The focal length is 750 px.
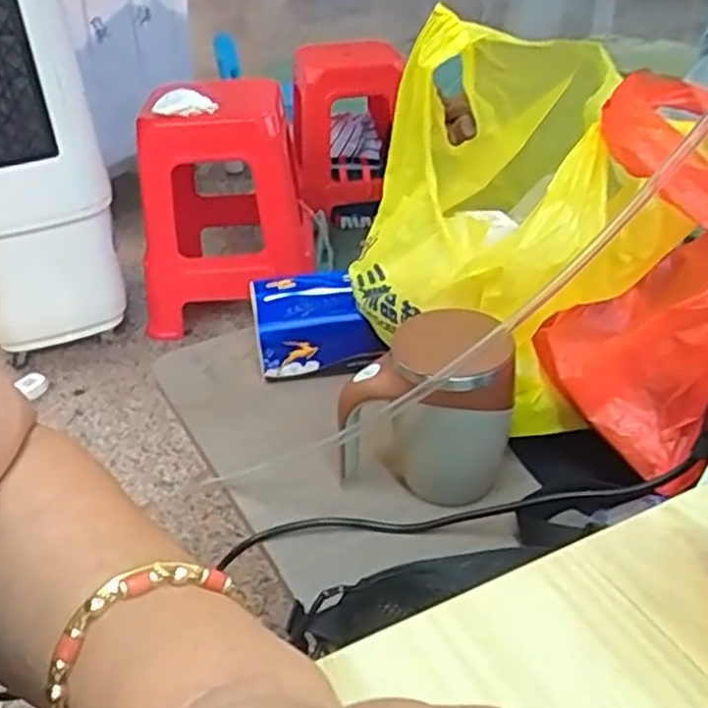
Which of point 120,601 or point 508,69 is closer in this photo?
point 120,601

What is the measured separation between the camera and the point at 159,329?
1.757 meters

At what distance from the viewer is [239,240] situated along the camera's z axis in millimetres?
2089

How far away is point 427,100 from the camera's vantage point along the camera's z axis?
656 millimetres

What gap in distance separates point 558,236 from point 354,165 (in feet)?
5.250

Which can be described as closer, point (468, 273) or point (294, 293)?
point (468, 273)

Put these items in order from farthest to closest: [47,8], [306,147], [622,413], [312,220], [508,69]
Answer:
[306,147]
[312,220]
[47,8]
[508,69]
[622,413]

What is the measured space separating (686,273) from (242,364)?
419mm

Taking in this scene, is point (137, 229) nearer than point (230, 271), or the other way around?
point (230, 271)

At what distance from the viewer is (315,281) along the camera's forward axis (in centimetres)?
74.7

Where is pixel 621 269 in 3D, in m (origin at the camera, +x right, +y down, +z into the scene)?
(0.190, -0.060, 0.542)

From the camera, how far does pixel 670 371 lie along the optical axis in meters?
0.520

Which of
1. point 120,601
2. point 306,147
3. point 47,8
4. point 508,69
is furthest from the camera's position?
point 306,147

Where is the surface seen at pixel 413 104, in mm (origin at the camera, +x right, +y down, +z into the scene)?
(52, -217, 669)

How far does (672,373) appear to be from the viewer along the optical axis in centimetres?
52.0

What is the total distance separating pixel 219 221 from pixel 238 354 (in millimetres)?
1344

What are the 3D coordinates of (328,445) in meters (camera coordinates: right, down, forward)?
(-0.019, 0.069, 0.561)

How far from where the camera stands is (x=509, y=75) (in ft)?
2.232

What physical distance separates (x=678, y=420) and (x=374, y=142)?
1.712 m

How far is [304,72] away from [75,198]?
0.723 meters

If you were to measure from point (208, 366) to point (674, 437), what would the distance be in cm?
43.4

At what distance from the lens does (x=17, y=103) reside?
4.623 feet

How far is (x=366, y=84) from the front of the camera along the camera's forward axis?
6.106ft
